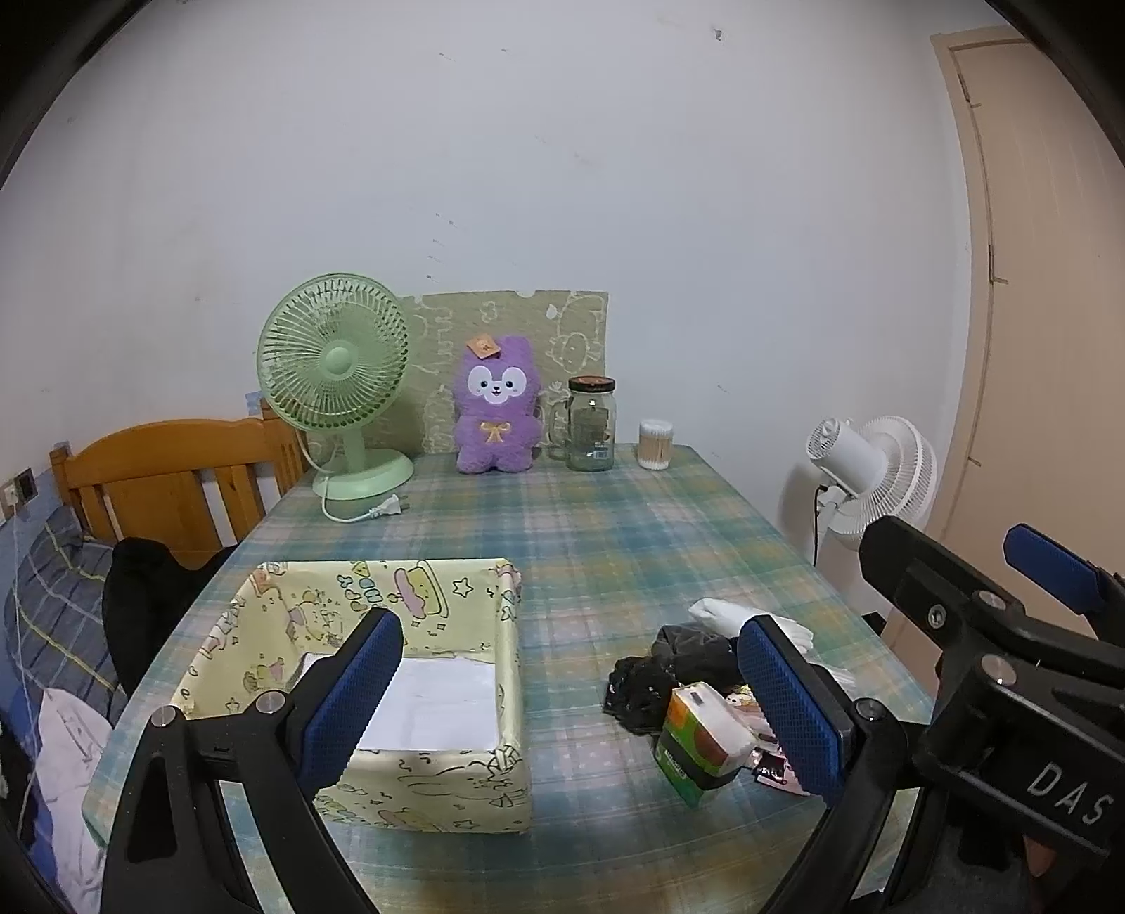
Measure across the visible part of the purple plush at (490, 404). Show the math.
Actual size ≈ 12.5 cm
Opposite edges: (456, 405), (534, 403)
Size in the image = √((534 - 456)² + (405 - 403)²) = 78 px
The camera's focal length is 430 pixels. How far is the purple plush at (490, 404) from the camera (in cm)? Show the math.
Depth = focal length × actual size / size in the image = 430 × 12.5 / 78 = 68.9 cm
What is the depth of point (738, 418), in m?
0.823
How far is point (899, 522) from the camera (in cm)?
8.8
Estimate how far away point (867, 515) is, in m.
0.681
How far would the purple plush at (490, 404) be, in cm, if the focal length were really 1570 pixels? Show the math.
Depth = focal length × actual size / size in the image = 1570 × 12.5 / 78 = 251.6 cm
